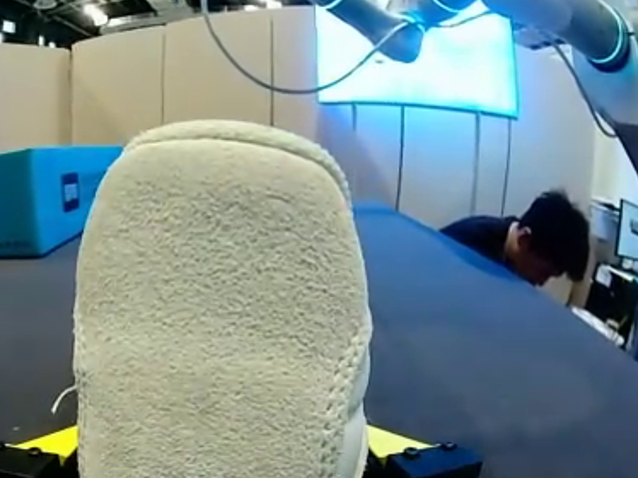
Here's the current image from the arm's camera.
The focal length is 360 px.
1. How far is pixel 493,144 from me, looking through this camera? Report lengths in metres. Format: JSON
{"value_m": 2.206}
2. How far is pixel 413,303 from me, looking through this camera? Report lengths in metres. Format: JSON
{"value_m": 0.329}
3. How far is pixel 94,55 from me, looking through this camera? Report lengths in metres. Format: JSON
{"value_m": 2.163}
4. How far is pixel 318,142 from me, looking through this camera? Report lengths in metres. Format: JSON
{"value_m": 2.228}
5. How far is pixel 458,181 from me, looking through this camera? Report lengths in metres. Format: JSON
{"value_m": 2.180}
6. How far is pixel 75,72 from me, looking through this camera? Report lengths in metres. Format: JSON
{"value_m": 2.177}
